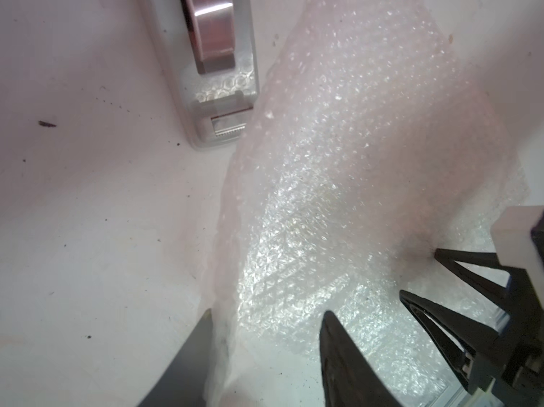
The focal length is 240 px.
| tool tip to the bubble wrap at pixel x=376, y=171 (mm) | 176 |
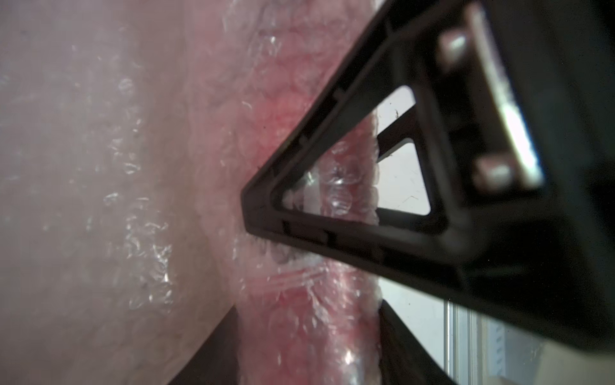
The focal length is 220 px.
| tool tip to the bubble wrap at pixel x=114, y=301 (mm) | 76 |
